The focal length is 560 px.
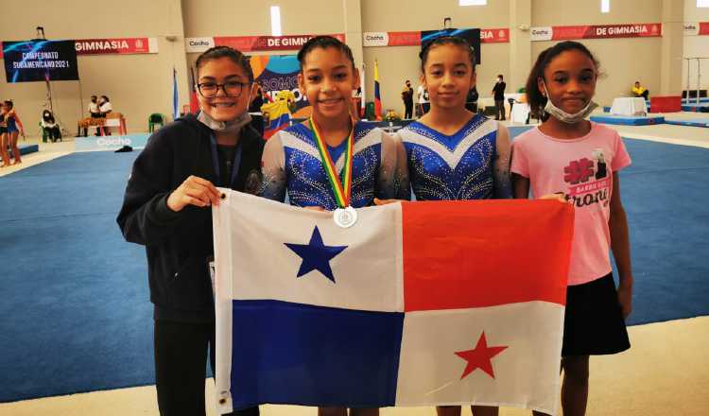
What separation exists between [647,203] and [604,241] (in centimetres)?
563

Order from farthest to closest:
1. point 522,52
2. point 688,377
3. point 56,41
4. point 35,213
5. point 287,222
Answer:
1. point 522,52
2. point 56,41
3. point 35,213
4. point 688,377
5. point 287,222

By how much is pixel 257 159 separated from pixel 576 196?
1.21 metres

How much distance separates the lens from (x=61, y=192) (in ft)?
32.5

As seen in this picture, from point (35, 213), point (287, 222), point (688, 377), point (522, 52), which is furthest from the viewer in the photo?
point (522, 52)

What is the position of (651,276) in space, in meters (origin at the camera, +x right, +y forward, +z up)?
(2.39, 4.54, -0.55)

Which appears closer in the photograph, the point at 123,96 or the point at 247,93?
the point at 247,93

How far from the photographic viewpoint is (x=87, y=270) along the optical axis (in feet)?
17.8

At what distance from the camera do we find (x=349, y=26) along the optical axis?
22.7 metres

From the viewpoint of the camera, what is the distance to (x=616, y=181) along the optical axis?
2234 mm

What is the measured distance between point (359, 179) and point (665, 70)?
28.3 meters

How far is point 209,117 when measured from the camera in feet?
6.70

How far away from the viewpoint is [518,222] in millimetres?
1964

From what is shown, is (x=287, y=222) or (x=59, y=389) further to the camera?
(x=59, y=389)

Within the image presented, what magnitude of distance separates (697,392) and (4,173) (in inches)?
544

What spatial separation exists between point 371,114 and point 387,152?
20.6 metres

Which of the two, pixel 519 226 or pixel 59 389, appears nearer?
pixel 519 226

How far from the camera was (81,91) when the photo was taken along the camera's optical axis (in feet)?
72.6

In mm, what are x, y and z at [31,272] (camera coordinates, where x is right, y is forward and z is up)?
(-3087, 5395, -619)

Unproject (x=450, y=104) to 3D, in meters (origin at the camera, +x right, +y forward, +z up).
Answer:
(0.36, 2.13, 0.39)

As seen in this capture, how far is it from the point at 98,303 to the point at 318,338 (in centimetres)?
319

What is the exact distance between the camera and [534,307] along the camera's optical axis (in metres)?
2.01

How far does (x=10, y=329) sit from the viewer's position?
13.2 feet
